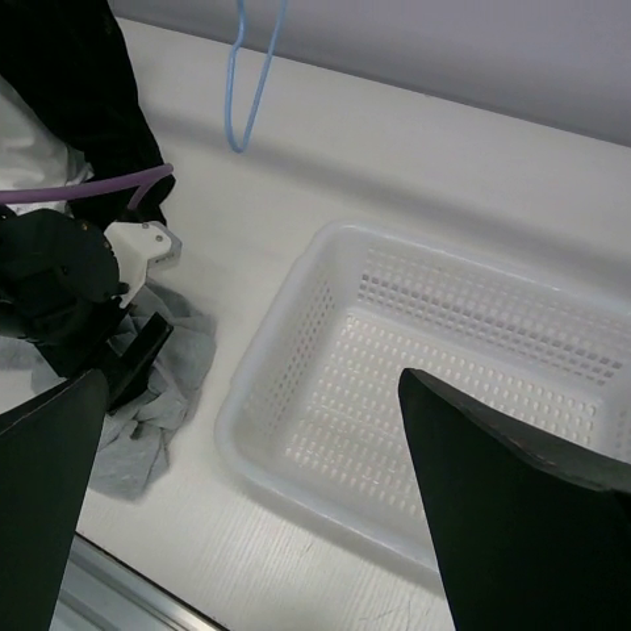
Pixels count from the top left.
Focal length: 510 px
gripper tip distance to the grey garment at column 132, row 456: 14.4 inches
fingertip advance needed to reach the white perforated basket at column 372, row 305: 11.1 inches
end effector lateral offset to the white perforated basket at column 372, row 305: Right: 5.0 inches
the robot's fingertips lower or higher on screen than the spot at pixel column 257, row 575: Higher
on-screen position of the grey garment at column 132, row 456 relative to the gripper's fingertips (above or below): Below
